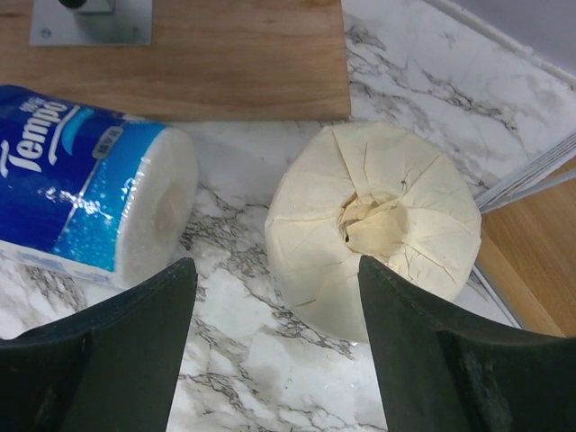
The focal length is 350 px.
(1) Please give distance of the surface at [367, 397] from the surface at [190, 72]. Use centimetres.
Solution: Approx. 29.9 centimetres
(2) Checking: how far is the surface at [479, 103] from my camera right now, in centimetres?
Solution: Approx. 32.8 centimetres
(3) Find the depth of the surface at [283, 148]. Use centimetres.
Solution: Approx. 30.5 centimetres
(4) In the actual world, the surface at [518, 218] is how far from the surface at [78, 186], in centimetres?
Solution: Approx. 31.8 centimetres
(5) How far does the camera sit from the surface at [190, 72], in centimetres?
Solution: Approx. 30.1 centimetres
